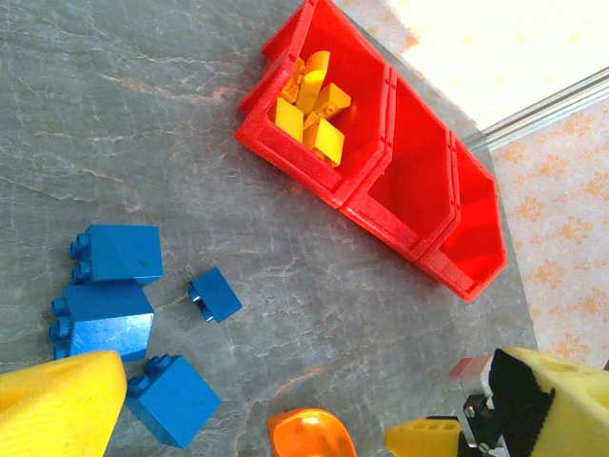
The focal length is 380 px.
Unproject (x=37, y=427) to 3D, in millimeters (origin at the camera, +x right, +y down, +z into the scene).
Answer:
(-49, 37, 69)

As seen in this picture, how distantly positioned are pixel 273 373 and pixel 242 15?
1.179 feet

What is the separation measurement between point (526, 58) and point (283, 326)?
0.70 meters

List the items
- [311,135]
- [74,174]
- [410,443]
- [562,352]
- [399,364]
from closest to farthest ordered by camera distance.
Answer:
[74,174] → [410,443] → [311,135] → [399,364] → [562,352]

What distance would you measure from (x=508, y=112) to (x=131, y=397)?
90.2cm

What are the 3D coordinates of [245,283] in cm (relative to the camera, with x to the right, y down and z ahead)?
(-4.3, 4.3, 29.6)

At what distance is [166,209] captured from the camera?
0.888 feet

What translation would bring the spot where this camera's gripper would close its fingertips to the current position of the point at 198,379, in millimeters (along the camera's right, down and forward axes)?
(-60, 52, 123)

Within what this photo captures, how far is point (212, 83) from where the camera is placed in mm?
339

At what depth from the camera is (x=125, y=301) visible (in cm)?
20.0

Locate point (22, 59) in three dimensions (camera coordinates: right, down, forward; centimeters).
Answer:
(-17.7, -10.9, 23.7)

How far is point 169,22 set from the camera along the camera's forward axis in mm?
328

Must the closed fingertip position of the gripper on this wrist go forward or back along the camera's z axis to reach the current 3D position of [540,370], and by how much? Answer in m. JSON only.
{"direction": "back", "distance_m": 0.020}

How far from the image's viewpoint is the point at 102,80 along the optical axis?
269 millimetres

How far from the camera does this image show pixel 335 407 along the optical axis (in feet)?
1.04

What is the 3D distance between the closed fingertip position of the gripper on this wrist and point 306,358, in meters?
0.23

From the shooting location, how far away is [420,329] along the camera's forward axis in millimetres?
433

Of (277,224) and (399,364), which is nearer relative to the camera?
(277,224)

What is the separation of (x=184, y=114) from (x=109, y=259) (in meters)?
0.15

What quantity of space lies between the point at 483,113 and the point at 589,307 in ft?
1.44

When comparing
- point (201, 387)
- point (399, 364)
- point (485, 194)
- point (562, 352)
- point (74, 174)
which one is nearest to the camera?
point (201, 387)

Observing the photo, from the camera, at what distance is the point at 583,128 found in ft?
2.42

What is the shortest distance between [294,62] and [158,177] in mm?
140

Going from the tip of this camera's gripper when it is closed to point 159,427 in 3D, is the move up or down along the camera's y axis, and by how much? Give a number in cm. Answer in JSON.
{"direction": "down", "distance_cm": 7.2}

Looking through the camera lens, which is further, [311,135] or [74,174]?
[311,135]

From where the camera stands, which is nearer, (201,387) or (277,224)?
(201,387)

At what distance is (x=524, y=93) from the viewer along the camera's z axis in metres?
0.77
